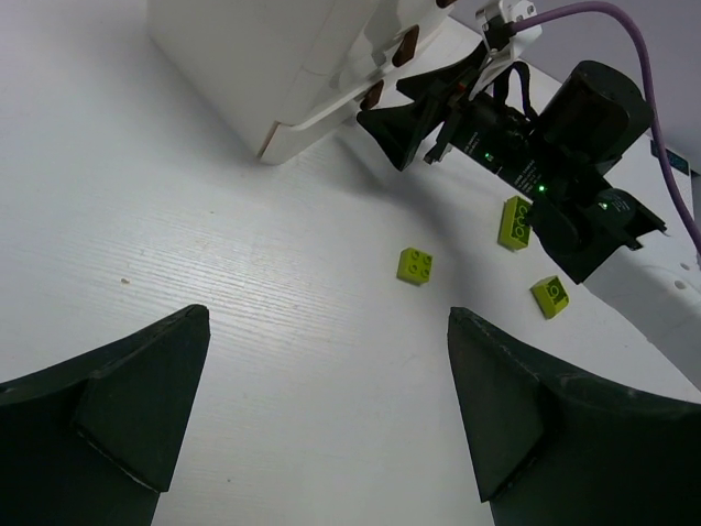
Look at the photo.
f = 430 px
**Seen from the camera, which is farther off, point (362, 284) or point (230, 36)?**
Point (362, 284)

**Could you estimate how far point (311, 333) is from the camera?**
Roughly 0.436 m

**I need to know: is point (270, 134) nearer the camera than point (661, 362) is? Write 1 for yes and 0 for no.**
1

